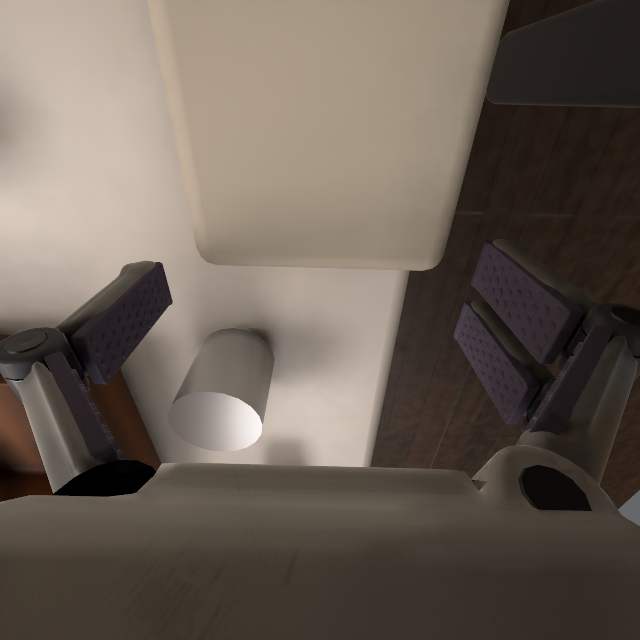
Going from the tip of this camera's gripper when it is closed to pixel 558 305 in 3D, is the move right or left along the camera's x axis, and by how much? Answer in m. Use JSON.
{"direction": "right", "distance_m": 0.062}

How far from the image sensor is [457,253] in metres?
0.977

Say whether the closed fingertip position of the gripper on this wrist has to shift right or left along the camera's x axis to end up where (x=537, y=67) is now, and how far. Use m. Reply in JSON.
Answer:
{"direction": "right", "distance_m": 0.042}

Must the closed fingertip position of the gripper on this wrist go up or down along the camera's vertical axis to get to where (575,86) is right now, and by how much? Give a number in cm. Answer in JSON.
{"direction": "up", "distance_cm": 2.4}

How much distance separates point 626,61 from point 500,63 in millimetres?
39

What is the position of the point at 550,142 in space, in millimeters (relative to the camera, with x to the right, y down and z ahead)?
(580, -447, 809)

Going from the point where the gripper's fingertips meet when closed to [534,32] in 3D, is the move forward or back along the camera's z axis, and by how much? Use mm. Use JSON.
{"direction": "back", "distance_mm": 67}

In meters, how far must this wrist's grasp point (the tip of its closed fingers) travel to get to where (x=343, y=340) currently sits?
0.108

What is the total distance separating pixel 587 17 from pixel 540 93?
0.038 ft

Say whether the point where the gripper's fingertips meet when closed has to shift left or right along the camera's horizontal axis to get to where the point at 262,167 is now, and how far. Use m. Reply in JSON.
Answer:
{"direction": "left", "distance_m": 0.018}

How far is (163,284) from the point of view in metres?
0.126

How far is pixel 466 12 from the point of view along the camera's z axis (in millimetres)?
85

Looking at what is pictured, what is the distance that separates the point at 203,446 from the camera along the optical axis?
0.206 meters

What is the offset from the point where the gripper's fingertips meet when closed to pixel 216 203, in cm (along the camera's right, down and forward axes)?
(-3.6, -2.8, -1.7)

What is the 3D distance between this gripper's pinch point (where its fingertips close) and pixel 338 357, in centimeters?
12.1

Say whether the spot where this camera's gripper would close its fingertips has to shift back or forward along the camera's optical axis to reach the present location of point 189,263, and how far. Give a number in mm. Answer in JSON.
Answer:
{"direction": "forward", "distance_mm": 70}

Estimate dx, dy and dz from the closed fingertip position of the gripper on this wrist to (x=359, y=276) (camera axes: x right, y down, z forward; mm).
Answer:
(26, -14, 74)

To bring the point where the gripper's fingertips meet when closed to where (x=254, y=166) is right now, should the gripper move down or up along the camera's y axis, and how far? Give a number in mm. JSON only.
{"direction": "up", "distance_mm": 38}

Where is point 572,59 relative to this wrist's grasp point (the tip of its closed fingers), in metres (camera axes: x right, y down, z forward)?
(0.042, -0.029, -0.077)
